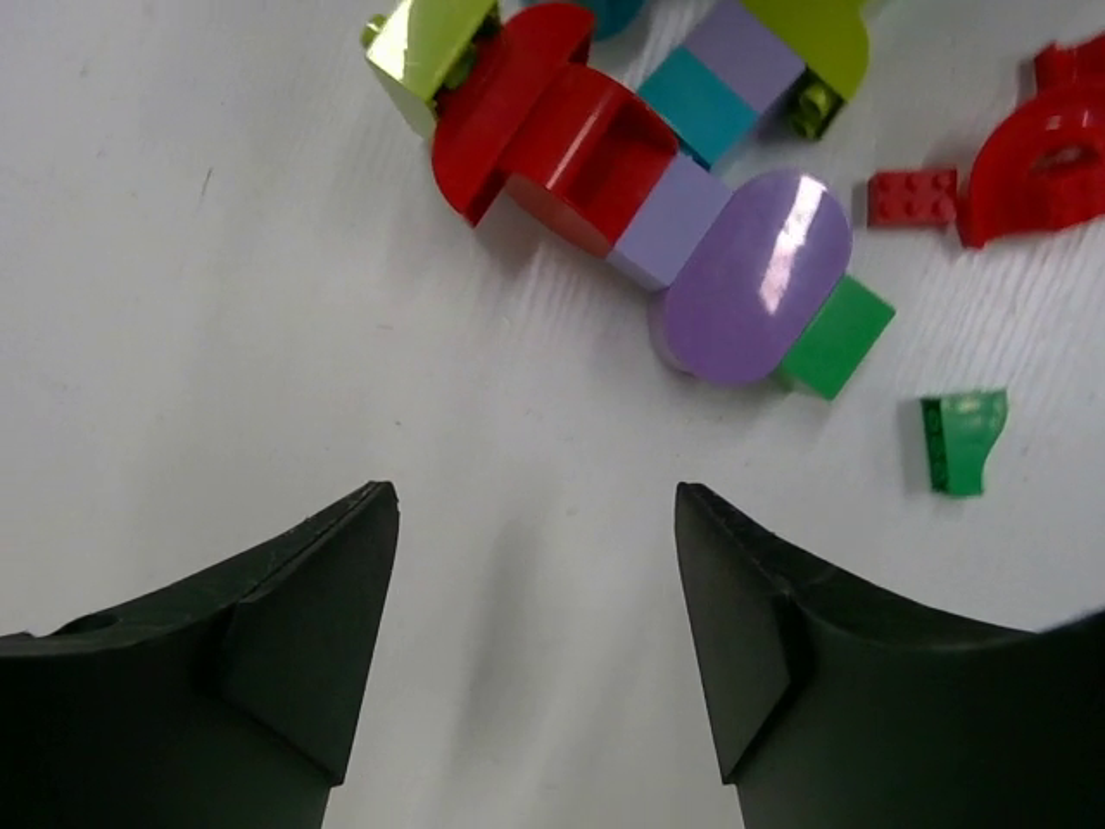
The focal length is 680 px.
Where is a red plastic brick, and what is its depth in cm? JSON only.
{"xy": [903, 197], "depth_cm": 20.9}
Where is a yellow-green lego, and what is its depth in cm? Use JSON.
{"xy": [416, 47], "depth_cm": 16.4}
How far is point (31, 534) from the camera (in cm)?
26.2
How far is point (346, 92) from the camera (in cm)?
23.8
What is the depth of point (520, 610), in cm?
23.8
